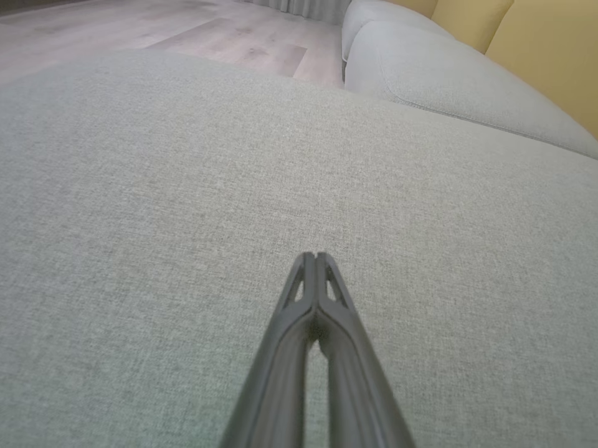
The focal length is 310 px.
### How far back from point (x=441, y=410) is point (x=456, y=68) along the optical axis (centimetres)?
62.1

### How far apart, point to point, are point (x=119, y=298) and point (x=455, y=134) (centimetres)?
36.5

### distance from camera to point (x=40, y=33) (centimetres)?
142.7

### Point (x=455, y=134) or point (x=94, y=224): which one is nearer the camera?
point (x=94, y=224)

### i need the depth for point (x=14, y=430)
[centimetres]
11.1

